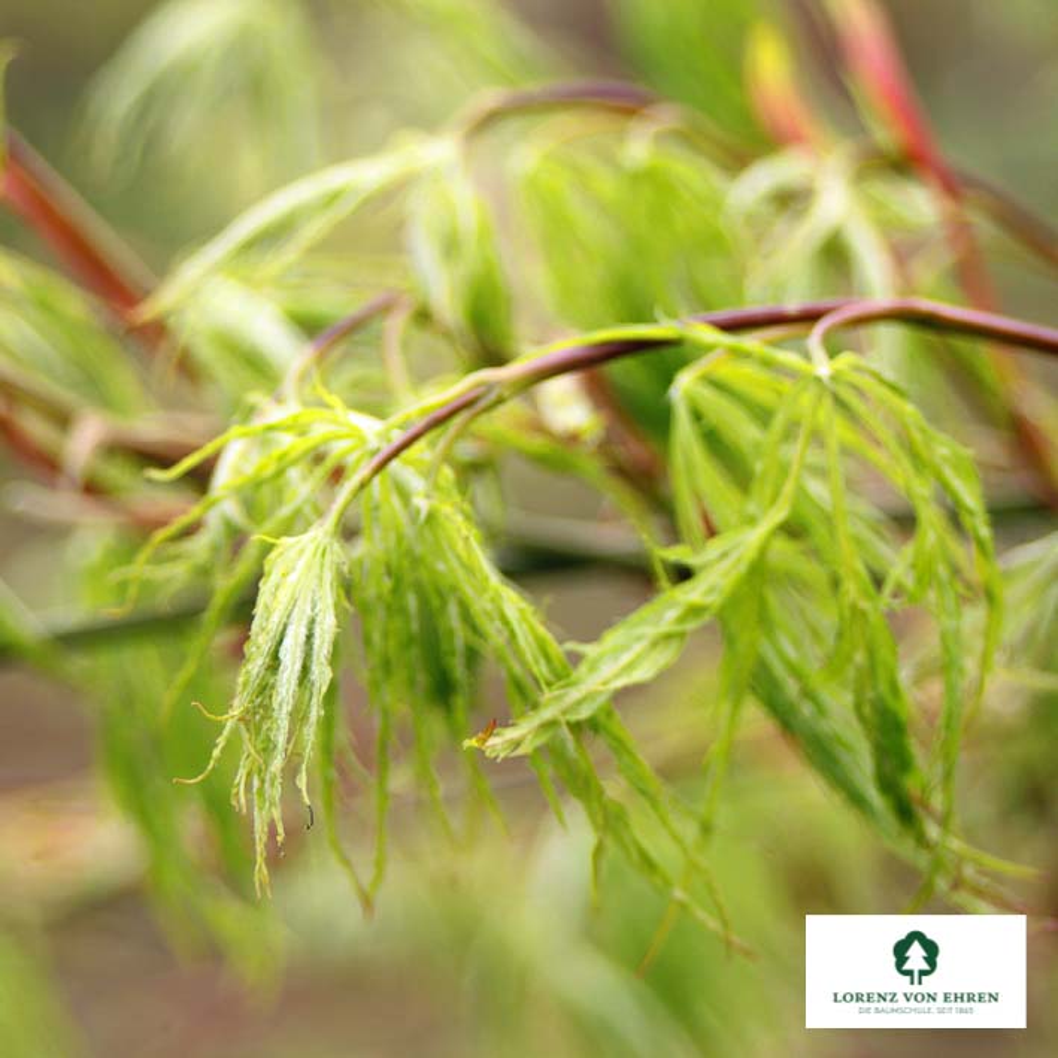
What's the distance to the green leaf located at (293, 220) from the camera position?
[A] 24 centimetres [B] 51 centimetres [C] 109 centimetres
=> [B] 51 centimetres
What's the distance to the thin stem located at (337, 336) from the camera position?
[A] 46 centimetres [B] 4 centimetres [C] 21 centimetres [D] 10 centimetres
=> [A] 46 centimetres
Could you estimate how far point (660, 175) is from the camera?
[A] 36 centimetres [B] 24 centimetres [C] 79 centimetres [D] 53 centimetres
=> [D] 53 centimetres
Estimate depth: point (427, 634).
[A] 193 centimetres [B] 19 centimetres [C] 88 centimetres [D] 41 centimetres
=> [D] 41 centimetres
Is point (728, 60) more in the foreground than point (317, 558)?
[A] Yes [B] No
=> [B] No
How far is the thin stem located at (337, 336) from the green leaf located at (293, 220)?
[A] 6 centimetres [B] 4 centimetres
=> [A] 6 centimetres
